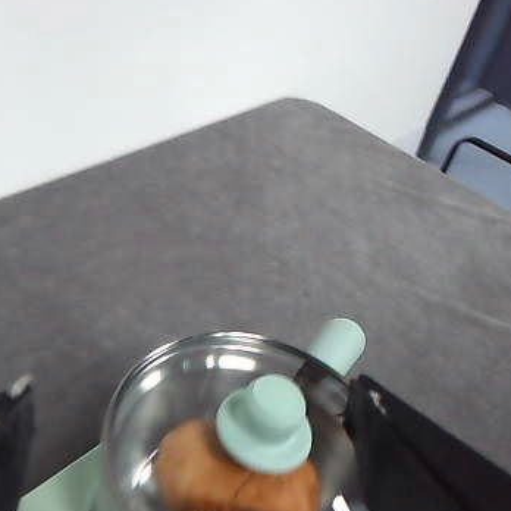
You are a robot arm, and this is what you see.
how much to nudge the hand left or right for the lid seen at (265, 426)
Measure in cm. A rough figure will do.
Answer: For the lid seen at (265, 426): 3 cm right.
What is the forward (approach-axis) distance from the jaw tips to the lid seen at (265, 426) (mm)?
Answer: Around 165 mm to go.
